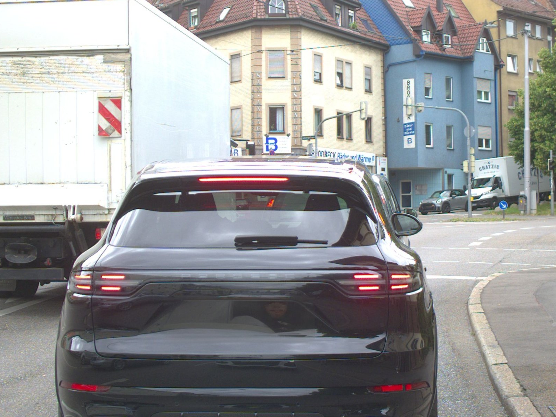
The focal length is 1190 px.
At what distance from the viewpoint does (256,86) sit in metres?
69.6

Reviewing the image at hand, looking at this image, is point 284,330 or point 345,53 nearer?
point 284,330

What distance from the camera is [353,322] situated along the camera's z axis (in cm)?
566

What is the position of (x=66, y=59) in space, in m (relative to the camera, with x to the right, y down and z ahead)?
(-2.26, -1.59, 12.74)

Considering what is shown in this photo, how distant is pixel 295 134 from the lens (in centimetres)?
6901

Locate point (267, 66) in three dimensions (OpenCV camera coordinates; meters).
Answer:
(-0.62, -8.14, 68.89)

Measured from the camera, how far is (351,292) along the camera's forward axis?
18.3 ft

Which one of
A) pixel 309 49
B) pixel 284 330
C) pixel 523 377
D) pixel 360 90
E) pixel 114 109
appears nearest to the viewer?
pixel 284 330

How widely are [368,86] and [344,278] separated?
70.5 meters

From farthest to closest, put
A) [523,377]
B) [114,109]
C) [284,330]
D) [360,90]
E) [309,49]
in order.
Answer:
[360,90] > [309,49] > [114,109] > [523,377] > [284,330]

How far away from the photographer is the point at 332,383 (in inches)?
218

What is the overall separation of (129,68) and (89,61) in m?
0.44

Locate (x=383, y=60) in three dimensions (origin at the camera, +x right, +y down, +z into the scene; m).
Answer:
(6.82, -9.53, 77.38)

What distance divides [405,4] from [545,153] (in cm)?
1664

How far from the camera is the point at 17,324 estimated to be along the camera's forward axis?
41.3ft

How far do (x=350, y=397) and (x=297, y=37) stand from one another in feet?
211

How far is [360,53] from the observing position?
245 feet

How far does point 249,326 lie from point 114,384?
71 cm

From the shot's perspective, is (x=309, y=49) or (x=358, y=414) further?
(x=309, y=49)

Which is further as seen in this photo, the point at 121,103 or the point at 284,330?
the point at 121,103

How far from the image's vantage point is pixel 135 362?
557cm

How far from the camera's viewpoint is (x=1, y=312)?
1356 centimetres

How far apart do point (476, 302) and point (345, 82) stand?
58993 millimetres
